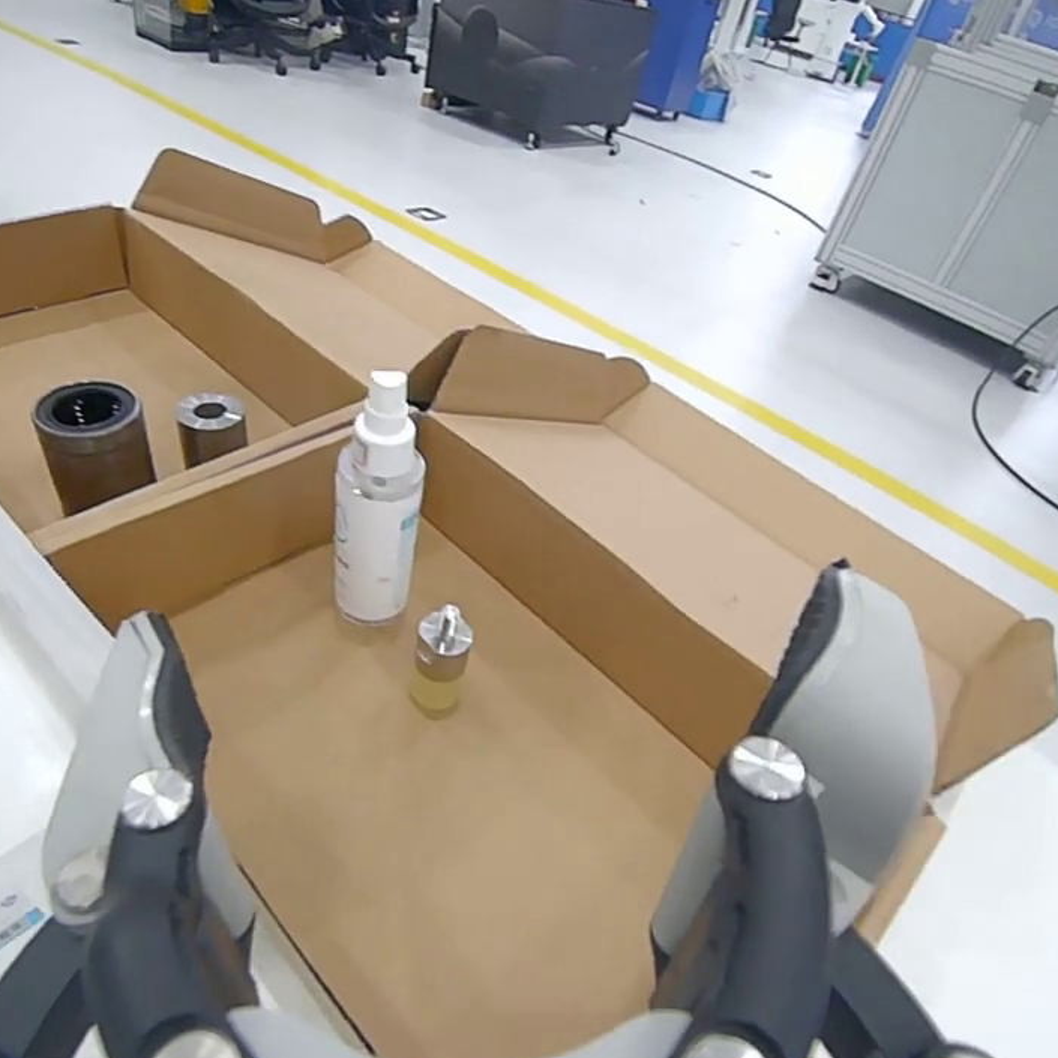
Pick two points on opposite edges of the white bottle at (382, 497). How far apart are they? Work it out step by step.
True size ≈ 3.8 cm
Edges: (336, 491), (421, 503)
Size in the image = sqrt((421 - 336)^2 + (503 - 491)^2) = 86 px
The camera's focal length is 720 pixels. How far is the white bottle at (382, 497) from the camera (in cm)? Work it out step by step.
Depth = focal length * true size / size in the image = 720 * 3.8 / 86 = 31.8 cm
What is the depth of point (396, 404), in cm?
30.1
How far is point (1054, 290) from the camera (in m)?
2.309
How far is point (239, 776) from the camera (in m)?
0.316
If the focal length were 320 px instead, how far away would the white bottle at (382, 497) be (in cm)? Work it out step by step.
Depth = focal length * true size / size in the image = 320 * 3.8 / 86 = 14.1 cm
